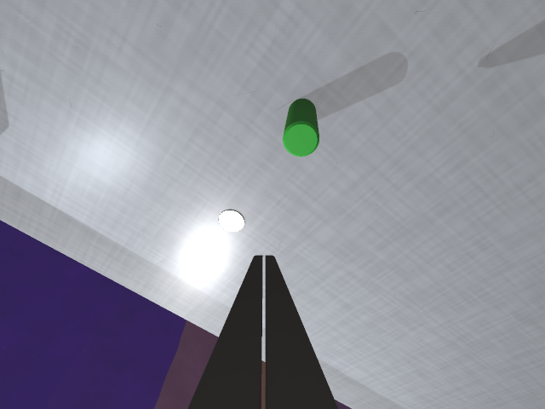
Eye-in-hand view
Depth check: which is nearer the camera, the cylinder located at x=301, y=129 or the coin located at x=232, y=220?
the cylinder
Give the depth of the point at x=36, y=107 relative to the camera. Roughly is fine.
approximately 24 centimeters
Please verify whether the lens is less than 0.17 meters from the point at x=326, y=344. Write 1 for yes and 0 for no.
0
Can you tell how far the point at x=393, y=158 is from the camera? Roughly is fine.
approximately 23 centimeters
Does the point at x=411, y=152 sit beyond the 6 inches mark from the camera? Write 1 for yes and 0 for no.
1
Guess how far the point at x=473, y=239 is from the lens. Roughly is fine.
approximately 26 centimeters
